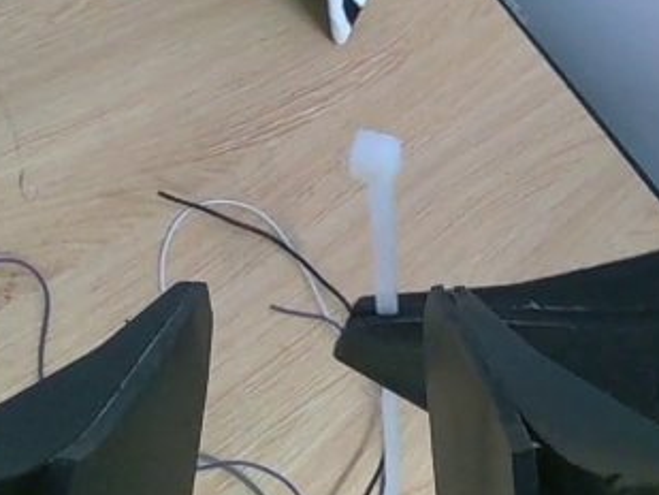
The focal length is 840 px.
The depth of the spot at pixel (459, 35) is 61.5 centimetres.
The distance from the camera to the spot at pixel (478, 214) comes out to 55.4 centimetres.
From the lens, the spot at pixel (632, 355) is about 14.6 centimetres away.
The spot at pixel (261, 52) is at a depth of 51.6 centimetres.
